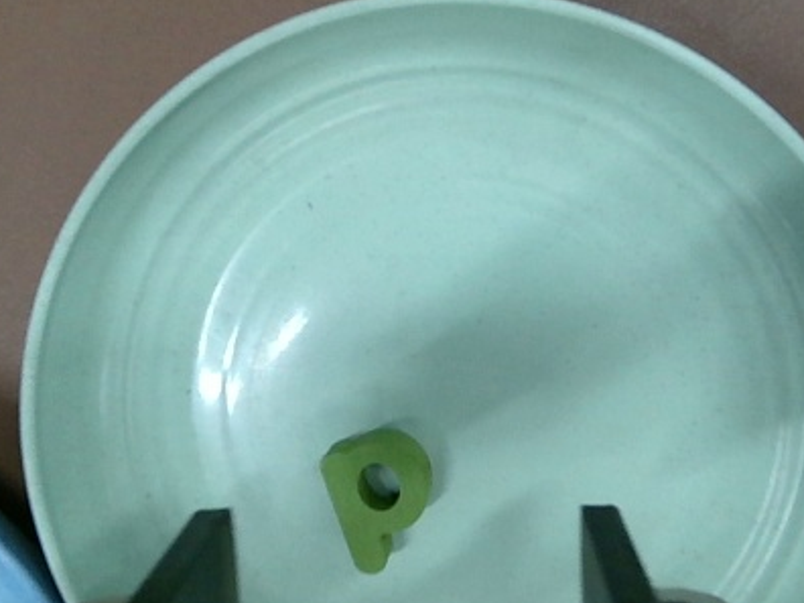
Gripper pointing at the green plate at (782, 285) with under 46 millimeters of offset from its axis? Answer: no
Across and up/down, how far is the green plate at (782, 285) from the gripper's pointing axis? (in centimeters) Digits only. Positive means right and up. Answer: 8.3, 5.0
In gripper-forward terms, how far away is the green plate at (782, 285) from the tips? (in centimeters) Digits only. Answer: 1.6
